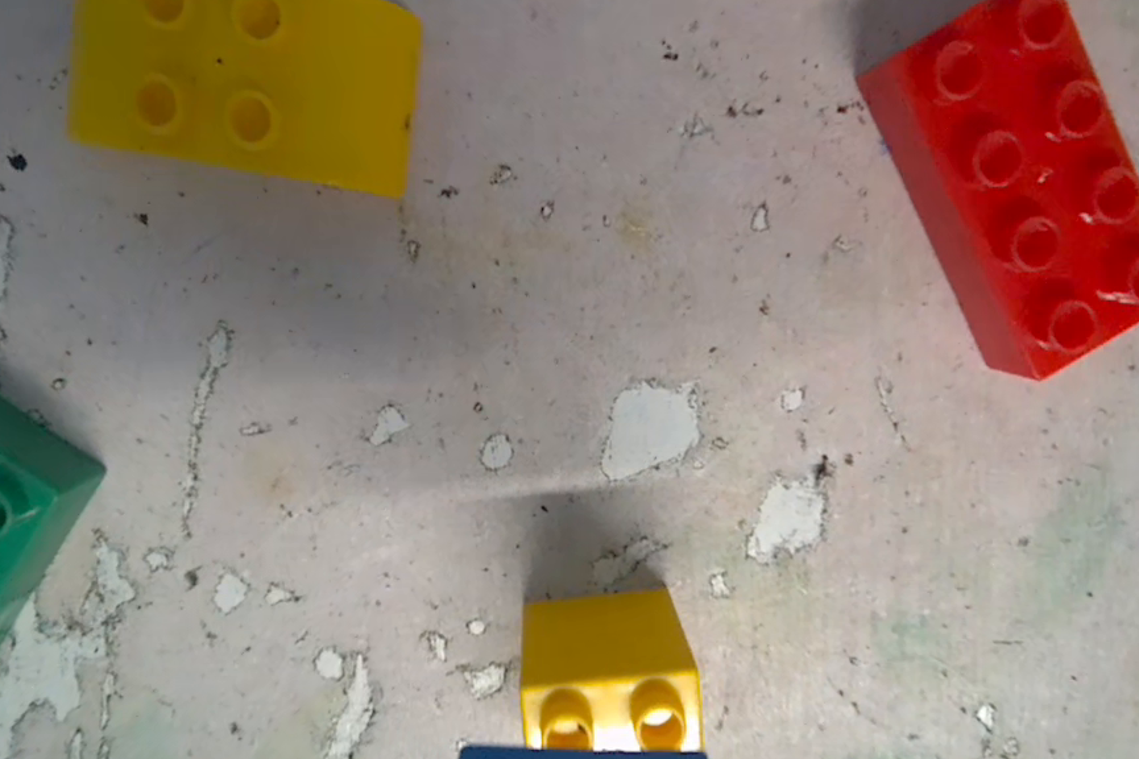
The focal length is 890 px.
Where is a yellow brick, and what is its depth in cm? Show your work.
Position in the image: (243, 70)
Endpoints: (74, 39), (414, 99)
Size in the image = sqrt((414 - 74)^2 + (99 - 39)^2) = 345 px
Physical size ≈ 6.0 cm
Distance = focal length * physical size / size in the image = 890 * 6.0 / 345 = 15.5 cm
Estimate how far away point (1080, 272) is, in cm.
16.6
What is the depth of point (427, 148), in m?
0.177
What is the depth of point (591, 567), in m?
0.190
